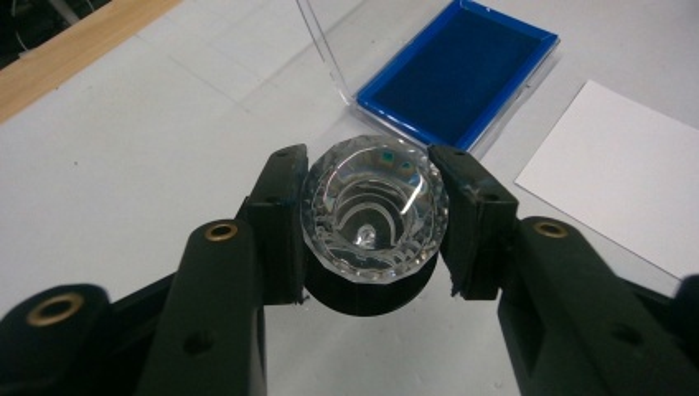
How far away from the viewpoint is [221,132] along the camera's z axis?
0.856ft

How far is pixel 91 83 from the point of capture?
0.971 ft

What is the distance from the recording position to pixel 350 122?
256 millimetres

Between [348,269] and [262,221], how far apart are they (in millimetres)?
24

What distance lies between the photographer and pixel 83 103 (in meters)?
0.286

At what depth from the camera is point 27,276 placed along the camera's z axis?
0.221 metres

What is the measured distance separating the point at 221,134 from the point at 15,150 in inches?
6.30

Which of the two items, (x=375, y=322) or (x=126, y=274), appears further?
(x=126, y=274)

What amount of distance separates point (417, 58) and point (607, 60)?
142mm

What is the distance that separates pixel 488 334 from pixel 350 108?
17.2 centimetres

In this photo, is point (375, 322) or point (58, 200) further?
point (58, 200)

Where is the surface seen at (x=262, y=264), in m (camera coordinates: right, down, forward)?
(-0.020, 0.015, 0.083)

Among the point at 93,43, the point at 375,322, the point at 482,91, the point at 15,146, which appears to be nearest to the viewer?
the point at 375,322

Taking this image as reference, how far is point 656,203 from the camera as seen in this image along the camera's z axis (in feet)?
0.690

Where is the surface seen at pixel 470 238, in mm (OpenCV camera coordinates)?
(28, 9, 82)

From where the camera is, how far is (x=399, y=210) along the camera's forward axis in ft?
0.317

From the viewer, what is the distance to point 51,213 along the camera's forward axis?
0.241 m
